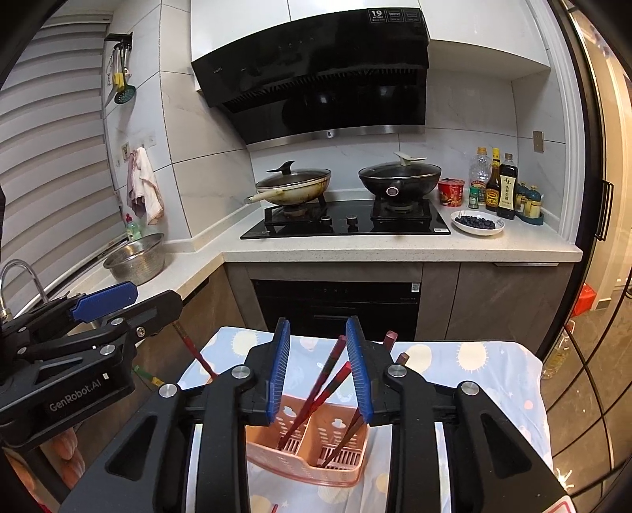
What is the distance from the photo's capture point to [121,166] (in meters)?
0.78

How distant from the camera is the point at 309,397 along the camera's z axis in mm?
213

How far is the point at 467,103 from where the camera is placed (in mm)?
820

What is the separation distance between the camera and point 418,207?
0.90 m

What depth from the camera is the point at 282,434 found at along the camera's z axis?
287 millimetres

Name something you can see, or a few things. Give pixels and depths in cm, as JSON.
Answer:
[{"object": "desk", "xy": [494, 379], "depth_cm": 31.5}]

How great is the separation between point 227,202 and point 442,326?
41.61 inches

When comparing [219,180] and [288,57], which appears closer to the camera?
[288,57]

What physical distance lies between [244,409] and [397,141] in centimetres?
122.0

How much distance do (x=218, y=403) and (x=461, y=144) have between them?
4.254ft

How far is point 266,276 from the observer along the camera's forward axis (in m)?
0.86

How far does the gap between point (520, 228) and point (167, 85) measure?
1439mm

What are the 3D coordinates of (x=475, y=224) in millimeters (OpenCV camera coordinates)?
(534, -139, 698)

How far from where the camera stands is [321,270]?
78.3cm

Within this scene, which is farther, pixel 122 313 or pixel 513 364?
pixel 513 364

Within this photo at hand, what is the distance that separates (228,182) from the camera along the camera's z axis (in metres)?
1.08

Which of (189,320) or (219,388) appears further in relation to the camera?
(189,320)

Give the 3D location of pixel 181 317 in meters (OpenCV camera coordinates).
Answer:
(-0.416, 0.159, 0.653)
